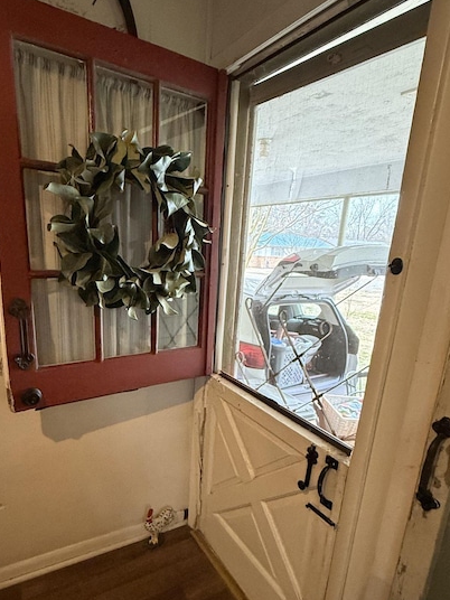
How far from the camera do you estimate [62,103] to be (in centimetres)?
129

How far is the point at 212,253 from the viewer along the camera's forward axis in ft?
5.00

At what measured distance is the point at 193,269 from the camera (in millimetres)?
1399

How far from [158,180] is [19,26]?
20.8 inches

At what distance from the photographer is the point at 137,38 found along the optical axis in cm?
130

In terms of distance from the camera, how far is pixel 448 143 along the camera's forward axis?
0.85 m

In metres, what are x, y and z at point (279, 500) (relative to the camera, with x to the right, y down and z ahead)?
(0.21, 0.78, 1.28)

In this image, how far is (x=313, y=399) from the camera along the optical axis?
129 centimetres

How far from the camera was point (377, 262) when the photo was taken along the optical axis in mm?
1127

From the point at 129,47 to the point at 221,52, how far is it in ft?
1.27

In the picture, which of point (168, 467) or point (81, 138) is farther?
point (168, 467)

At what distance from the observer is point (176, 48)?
5.06ft

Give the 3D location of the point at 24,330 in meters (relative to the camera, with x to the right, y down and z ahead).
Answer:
(-0.66, 0.11, 1.14)

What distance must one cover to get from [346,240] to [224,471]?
3.69ft

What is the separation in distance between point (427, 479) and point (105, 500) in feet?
4.59

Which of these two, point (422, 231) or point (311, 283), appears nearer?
point (422, 231)

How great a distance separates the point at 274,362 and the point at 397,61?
3.27ft

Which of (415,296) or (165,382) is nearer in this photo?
(415,296)

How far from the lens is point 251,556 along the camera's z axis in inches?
55.2

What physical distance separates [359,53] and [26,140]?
1.05m

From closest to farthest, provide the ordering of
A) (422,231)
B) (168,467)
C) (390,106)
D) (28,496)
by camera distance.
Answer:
(422,231) < (390,106) < (28,496) < (168,467)

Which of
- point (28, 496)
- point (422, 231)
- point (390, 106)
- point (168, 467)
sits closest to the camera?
point (422, 231)

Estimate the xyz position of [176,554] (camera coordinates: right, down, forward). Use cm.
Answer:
(-25, 129, 161)
